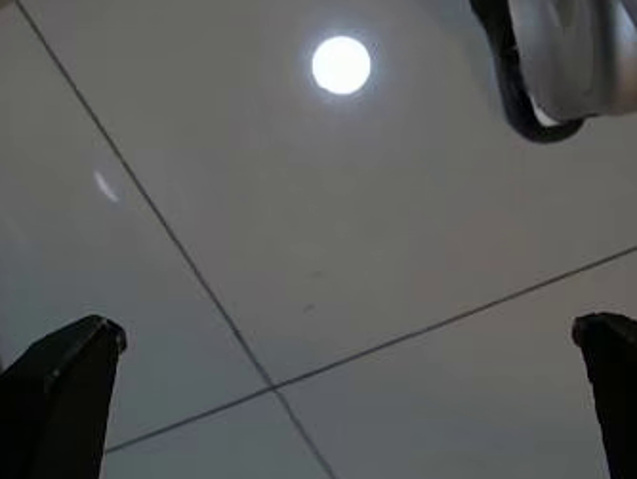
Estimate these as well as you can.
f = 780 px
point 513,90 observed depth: 57 cm
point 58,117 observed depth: 62 cm
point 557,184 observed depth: 62 cm
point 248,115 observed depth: 61 cm
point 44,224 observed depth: 66 cm
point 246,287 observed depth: 68 cm
